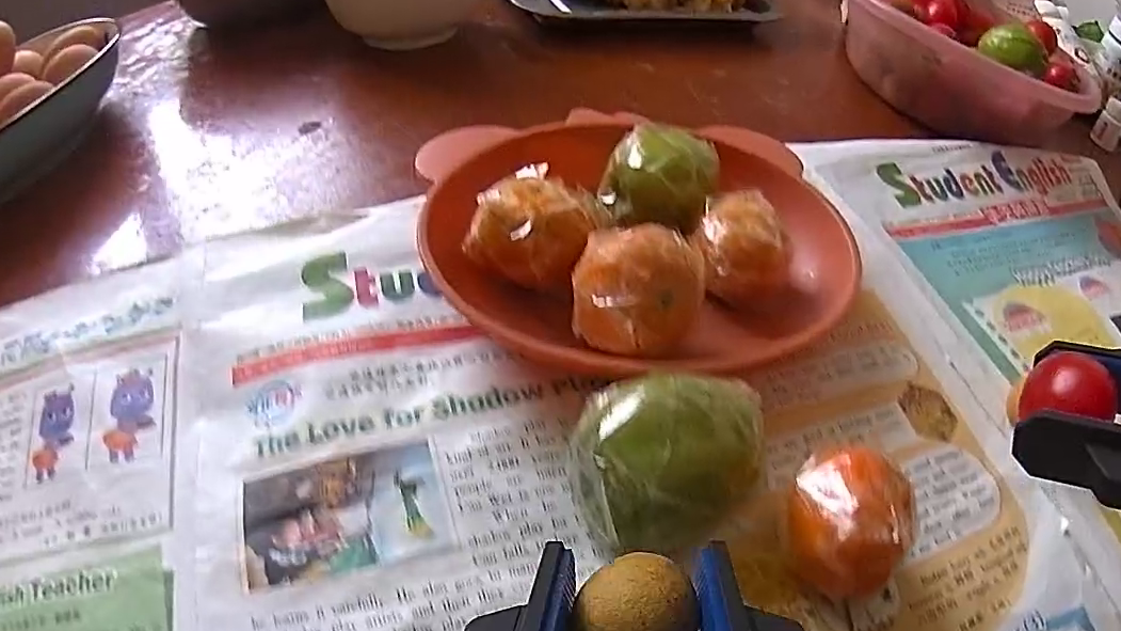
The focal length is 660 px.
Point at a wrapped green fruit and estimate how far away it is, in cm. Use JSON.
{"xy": [667, 461], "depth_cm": 15.4}
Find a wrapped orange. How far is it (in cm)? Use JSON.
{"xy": [848, 520], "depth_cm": 15.2}
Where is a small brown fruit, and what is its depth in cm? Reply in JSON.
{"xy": [635, 616], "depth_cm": 10.6}
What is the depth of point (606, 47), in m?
0.368
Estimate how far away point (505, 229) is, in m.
0.202
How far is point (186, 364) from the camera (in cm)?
18.6
